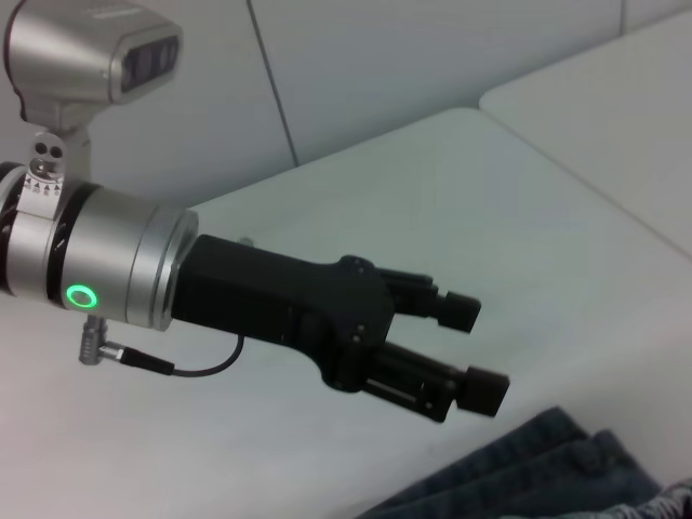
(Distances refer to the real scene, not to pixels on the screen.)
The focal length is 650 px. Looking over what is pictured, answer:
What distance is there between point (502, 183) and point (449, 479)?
28.9cm

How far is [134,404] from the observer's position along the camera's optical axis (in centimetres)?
46.4

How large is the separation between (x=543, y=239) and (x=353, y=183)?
194 mm

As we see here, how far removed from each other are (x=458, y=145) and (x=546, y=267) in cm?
19.2

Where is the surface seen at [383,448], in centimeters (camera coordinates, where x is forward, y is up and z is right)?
(39.8, -11.3, 1.9)

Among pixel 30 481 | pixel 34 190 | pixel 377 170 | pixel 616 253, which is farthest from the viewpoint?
pixel 377 170

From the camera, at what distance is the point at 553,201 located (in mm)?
542

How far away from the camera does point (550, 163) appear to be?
58.1 centimetres

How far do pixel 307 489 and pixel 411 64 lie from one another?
445mm

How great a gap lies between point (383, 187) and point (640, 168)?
0.719 feet

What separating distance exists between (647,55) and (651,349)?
0.399 m

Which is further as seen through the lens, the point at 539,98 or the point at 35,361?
the point at 539,98

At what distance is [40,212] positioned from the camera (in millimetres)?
280

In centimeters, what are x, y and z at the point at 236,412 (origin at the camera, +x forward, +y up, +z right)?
(44.3, -10.2, -7.8)

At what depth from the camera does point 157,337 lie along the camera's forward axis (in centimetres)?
51.4

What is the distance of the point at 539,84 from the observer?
68.7 cm

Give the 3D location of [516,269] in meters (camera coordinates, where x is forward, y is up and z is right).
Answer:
(0.492, -0.006, 0.123)

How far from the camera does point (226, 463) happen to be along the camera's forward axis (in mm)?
411

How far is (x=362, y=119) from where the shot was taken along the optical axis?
26.99 inches

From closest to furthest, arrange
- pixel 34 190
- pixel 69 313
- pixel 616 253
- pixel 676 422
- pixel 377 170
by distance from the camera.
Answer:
1. pixel 34 190
2. pixel 676 422
3. pixel 616 253
4. pixel 69 313
5. pixel 377 170

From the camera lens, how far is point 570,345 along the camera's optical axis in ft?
1.410

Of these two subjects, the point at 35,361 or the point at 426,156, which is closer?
the point at 35,361

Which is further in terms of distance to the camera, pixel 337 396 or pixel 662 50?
pixel 662 50
